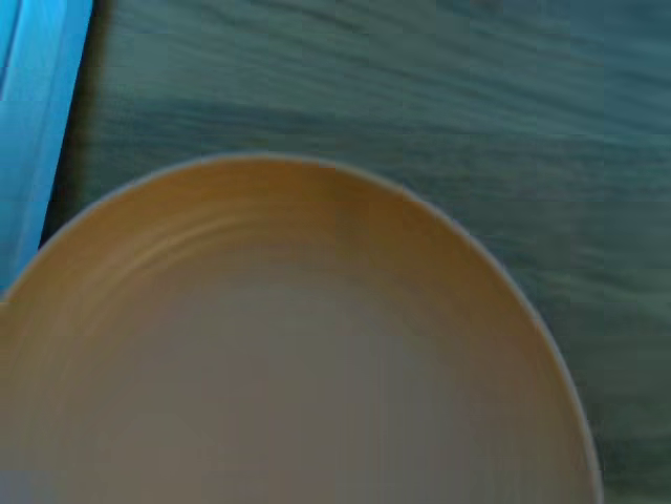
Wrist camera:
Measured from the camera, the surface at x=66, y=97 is 9.4 in away.
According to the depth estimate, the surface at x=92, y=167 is 9.5 in from the camera.
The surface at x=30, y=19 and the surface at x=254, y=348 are 6.0 in apart.
